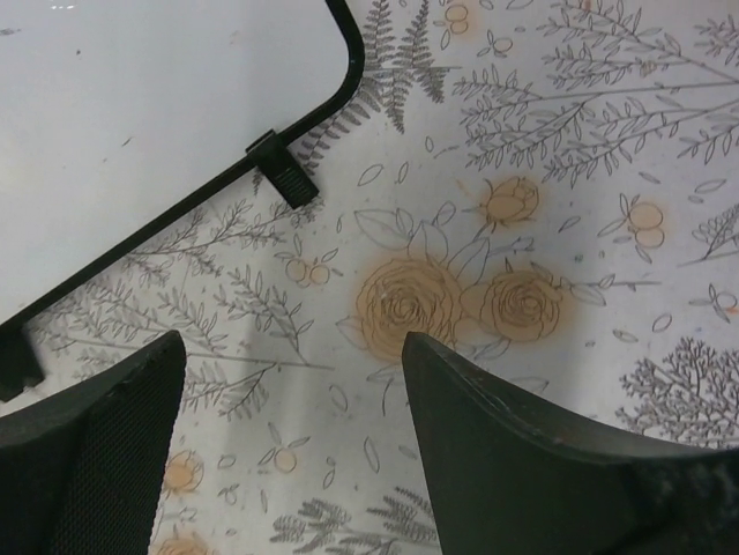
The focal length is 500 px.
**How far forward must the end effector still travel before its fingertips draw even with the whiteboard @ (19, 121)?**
That'd be 6.6cm.

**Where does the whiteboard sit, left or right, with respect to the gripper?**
Left.

